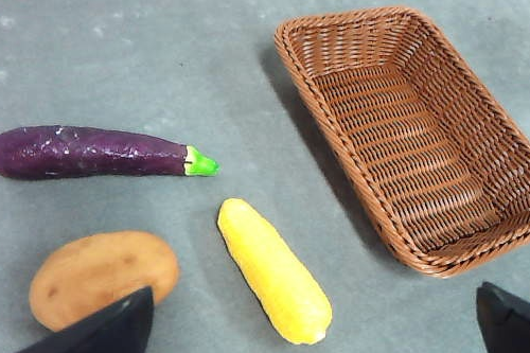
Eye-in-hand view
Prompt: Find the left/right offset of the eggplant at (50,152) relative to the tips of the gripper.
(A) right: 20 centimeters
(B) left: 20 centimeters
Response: (B)

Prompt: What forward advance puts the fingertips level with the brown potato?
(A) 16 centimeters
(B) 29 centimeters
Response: (A)

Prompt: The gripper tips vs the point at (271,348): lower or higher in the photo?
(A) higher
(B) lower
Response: (A)

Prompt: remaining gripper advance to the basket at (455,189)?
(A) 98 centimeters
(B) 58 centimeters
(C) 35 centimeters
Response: (C)

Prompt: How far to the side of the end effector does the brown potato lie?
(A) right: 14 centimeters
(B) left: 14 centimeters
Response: (B)

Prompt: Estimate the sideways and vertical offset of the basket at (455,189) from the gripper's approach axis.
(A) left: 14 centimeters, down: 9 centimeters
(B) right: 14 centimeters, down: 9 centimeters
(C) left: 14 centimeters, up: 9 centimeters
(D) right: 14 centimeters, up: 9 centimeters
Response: (B)

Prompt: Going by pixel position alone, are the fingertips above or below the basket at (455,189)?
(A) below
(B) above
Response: (A)

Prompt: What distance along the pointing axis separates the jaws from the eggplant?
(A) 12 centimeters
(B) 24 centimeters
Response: (B)

